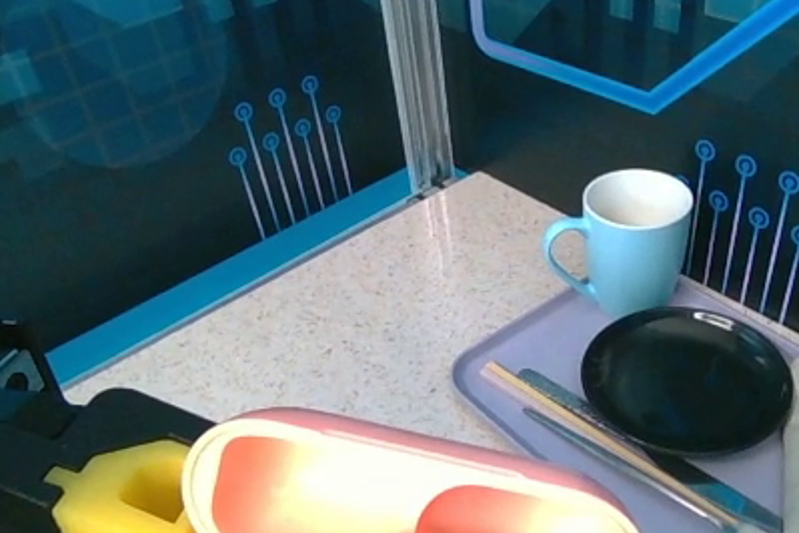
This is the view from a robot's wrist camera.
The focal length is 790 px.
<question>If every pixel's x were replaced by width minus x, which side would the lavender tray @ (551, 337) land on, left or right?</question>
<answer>left</answer>
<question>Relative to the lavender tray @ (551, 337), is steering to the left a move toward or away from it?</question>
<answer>away from</answer>
